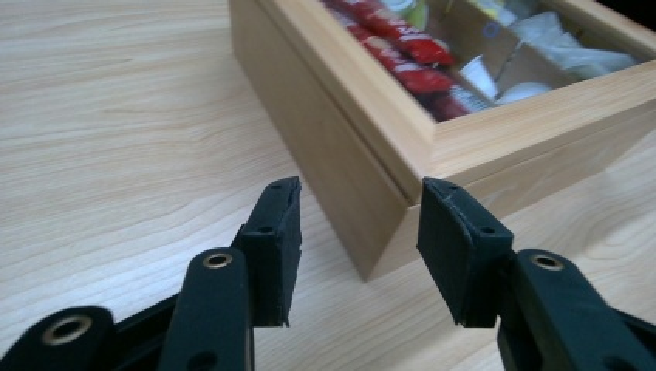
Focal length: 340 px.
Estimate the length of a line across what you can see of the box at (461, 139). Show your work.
Real span ≈ 23.9 cm
Opposite edges: (285, 139), (636, 139)
Span in pixels = 636 − 285 = 351 px
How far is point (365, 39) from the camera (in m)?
0.192
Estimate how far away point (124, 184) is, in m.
0.196
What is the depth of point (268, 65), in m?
0.218
